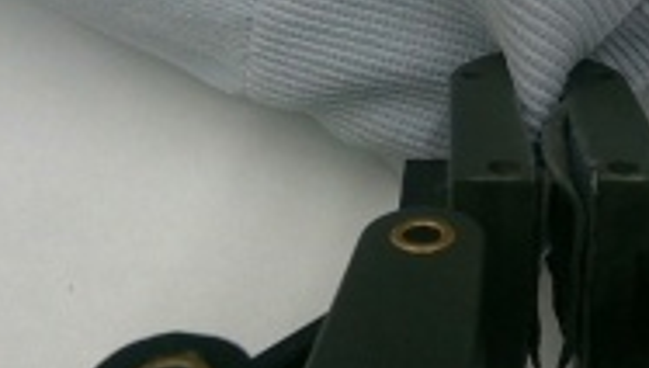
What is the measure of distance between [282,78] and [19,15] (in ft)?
0.25

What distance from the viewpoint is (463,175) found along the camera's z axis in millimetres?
80

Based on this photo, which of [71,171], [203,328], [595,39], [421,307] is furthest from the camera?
[71,171]

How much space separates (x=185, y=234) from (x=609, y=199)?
0.07 m

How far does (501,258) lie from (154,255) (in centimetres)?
6.6

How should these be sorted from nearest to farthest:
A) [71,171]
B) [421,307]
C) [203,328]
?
[421,307] → [203,328] → [71,171]

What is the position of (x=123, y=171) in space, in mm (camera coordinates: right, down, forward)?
(-33, -2, 137)

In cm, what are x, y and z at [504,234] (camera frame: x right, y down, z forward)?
(1.9, 0.5, 8.0)

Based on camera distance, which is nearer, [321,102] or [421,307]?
[421,307]

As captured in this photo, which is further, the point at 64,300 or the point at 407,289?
the point at 64,300

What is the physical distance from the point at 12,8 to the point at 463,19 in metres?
0.10

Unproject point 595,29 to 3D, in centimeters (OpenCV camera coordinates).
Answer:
(3.6, -2.0, 9.4)

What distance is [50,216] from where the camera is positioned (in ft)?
0.45

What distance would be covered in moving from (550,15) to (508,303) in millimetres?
37

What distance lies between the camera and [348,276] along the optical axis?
0.231ft

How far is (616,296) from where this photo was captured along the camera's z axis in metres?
0.08

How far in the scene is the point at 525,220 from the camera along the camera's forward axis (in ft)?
0.26

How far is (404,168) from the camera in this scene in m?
0.10

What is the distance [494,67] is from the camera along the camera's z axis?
101mm

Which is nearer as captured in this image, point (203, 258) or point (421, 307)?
point (421, 307)

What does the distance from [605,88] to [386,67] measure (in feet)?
0.10

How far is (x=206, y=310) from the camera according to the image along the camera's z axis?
0.12m

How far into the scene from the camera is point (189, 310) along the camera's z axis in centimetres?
12.2
